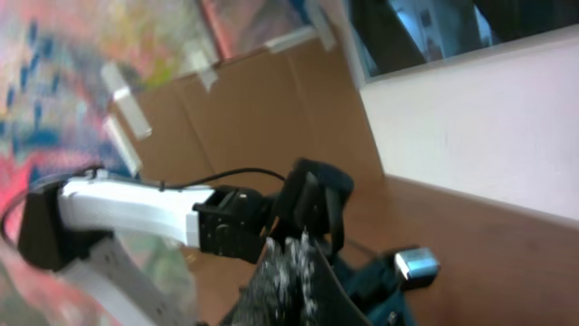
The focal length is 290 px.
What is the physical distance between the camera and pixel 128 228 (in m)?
0.337

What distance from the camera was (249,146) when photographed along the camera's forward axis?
0.979 m

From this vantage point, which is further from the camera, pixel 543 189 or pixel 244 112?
pixel 244 112

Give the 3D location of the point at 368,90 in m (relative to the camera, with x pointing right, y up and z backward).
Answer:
(0.301, 0.262, -1.081)

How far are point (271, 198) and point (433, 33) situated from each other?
0.695 metres

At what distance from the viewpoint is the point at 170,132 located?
34.93 inches

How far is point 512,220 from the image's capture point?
67.3cm

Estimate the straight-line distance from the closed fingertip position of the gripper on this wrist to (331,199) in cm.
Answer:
20.4

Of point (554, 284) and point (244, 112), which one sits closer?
point (554, 284)

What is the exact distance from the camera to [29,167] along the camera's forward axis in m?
0.785

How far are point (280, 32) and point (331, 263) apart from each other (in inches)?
34.28

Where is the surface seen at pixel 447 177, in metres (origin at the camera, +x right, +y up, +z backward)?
(0.485, -0.047, -0.882)

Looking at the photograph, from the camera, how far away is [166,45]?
0.862 metres

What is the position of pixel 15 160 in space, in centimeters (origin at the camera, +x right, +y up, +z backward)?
(-72.1, 0.2, -77.4)

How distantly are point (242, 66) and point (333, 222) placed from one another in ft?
2.496

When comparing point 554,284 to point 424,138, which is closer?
point 554,284

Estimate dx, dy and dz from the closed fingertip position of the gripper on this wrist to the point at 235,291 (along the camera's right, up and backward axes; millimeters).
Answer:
(-141, -322, -712)

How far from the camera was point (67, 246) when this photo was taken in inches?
13.86

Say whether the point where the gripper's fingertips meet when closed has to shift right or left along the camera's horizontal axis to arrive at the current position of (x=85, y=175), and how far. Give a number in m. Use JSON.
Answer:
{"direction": "left", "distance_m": 0.242}

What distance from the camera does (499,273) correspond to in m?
0.553

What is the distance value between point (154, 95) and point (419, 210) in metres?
0.845

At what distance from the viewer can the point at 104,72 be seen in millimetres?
815

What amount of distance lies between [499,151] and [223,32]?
0.834 metres

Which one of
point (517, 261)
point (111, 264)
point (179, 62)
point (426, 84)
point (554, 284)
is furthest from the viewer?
point (179, 62)

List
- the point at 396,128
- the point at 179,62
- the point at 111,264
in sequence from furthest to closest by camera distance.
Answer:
the point at 396,128, the point at 179,62, the point at 111,264

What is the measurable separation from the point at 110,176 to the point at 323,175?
25.6 centimetres

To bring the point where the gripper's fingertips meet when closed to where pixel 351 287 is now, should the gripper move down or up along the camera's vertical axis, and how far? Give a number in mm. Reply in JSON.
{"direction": "down", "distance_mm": 77}
